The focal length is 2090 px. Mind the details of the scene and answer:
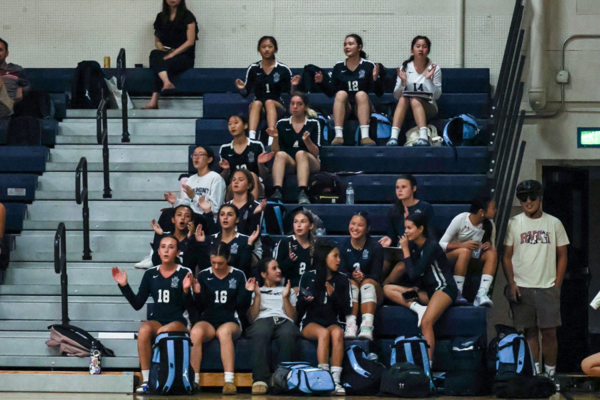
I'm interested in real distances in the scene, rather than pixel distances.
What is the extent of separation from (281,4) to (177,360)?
31.4 ft

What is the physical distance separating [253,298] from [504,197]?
325cm

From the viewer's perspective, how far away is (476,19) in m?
24.7

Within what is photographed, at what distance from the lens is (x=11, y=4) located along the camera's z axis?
83.9 ft

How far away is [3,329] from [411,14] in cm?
831

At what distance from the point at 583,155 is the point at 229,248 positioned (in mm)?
6415

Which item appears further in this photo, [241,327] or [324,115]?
[324,115]

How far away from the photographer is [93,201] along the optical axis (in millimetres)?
21031

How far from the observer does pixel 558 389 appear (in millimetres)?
17562

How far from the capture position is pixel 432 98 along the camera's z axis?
2187 centimetres

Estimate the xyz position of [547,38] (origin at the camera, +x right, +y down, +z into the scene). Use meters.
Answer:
(2.79, -1.82, 23.58)

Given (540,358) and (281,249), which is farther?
(540,358)

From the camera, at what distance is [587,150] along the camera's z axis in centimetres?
2320

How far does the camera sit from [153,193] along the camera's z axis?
21.2 metres

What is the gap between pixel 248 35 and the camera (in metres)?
25.2

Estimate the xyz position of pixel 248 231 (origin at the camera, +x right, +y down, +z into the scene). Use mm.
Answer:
(-463, 284, 18719)

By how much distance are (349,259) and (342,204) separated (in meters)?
1.95

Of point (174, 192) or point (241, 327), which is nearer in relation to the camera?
point (241, 327)

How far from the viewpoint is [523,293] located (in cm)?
1906

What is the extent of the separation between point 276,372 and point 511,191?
3.72 metres

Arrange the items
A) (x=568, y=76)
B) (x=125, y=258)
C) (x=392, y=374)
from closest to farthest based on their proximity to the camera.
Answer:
(x=392, y=374)
(x=125, y=258)
(x=568, y=76)

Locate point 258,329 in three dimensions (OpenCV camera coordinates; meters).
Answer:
(-0.34, 1.05, 17.05)

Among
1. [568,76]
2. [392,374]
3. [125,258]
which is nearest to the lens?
[392,374]
